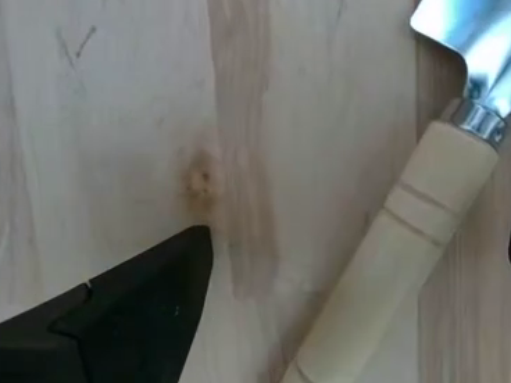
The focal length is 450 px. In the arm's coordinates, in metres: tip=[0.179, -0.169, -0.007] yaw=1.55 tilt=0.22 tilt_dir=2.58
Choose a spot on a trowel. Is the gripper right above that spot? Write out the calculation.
Trowel: pixel (478, 126)
Where the gripper would land: (357, 238)
Gap right in the picture ≈ 0.025 m
Gap up in the picture ≈ 0.028 m
Picture right, in the arm's axes = (cos(yaw), sin(yaw)) = (cos(1.55), sin(1.55)) = (0.021, 1.000)
Picture up, in the arm's axes = (-sin(yaw), cos(yaw)) = (-1.000, 0.021)
Move = gap right * picture right + gap up * picture up = 0.025 * (0.021, 1.000) + 0.028 * (-1.000, 0.021) = (-0.027, 0.026) m
Goal = tip + move = (0.179, -0.169) + (-0.027, 0.026) = (0.152, -0.143) m
Distance to move = sqrt((-0.027)^2 + 0.026^2) = 0.037 m
Lined up (within 0.02 m)? 0.037 >= 0.02, so no
